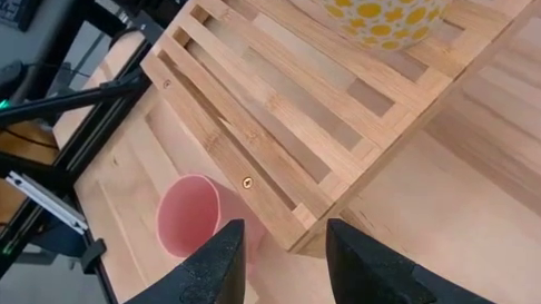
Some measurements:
Between point (140, 130) and point (185, 195), the one closer to the camera is point (185, 195).
How much farther point (42, 281) is than point (151, 108) from the camera: 126.0cm.
From the viewpoint of this photo, point (186, 156) is 53.6cm away.
The camera is separated from point (64, 42) by 79.3cm.
Along the camera's viewing axis, point (472, 260) is 31.5cm out.
